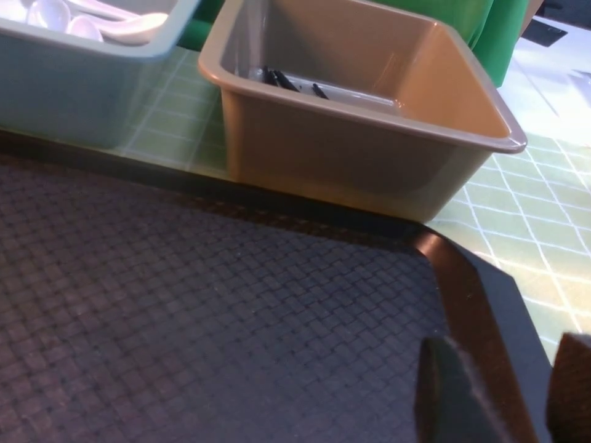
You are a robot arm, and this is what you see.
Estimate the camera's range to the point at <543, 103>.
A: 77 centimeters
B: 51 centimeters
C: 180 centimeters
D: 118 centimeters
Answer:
A
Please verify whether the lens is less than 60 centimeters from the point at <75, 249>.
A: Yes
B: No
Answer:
A
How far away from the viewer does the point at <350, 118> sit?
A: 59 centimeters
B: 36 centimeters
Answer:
B
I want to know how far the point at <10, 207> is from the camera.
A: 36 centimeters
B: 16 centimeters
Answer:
A
